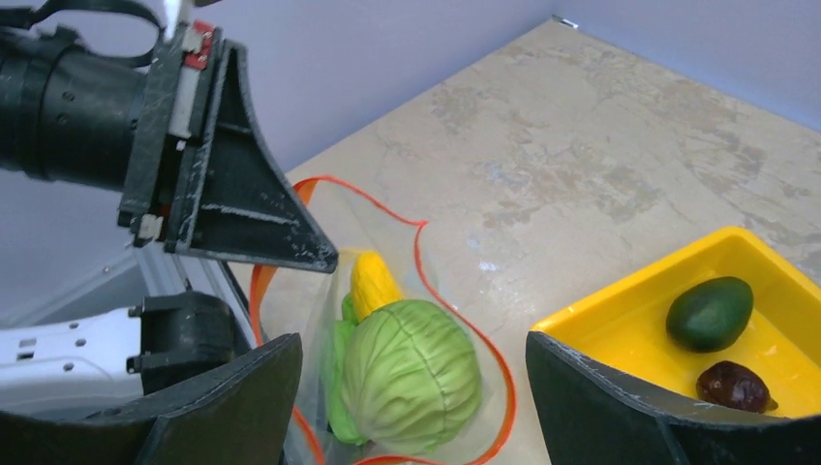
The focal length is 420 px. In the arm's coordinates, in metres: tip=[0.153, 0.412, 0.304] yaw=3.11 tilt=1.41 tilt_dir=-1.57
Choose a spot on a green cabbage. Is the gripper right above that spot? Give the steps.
Green cabbage: pixel (411, 377)
Going straight down, the gripper lands at: (447, 436)
Error right in the image ≈ -0.017 m
Error up in the image ≈ 0.027 m
Image right, in the arm's axes = (cos(yaw), sin(yaw)) = (cos(3.11), sin(3.11)) = (-1.000, 0.032)
Image up, in the arm's axes = (-sin(yaw), cos(yaw)) = (-0.032, -1.000)
Move = error right × image right + error up × image up = -0.017 × (-1.000, 0.032) + 0.027 × (-0.032, -1.000) = (0.016, -0.028) m
Target = tip + move = (0.153, 0.412) + (0.016, -0.028) = (0.169, 0.384) m
Length of the move = √(0.016² + (-0.028)²) = 0.032 m
Lined up (within 0.02 m)? 0.032 ≥ 0.02, so no
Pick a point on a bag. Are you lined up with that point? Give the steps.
Bag: pixel (369, 230)
Going straight down, the gripper lands at: (447, 436)
Error right in the image ≈ -0.101 m
Error up in the image ≈ 0.289 m
Image right, in the arm's axes = (cos(yaw), sin(yaw)) = (cos(3.11), sin(3.11)) = (-1.000, 0.032)
Image up, in the arm's axes = (-sin(yaw), cos(yaw)) = (-0.032, -1.000)
Move = error right × image right + error up × image up = -0.101 × (-1.000, 0.032) + 0.289 × (-0.032, -1.000) = (0.092, -0.292) m
Target = tip + move = (0.153, 0.412) + (0.092, -0.292) = (0.245, 0.120) m
Length of the move = √(0.092² + (-0.292)²) = 0.306 m
Lined up (within 0.02 m)? 0.306 ≥ 0.02, so no
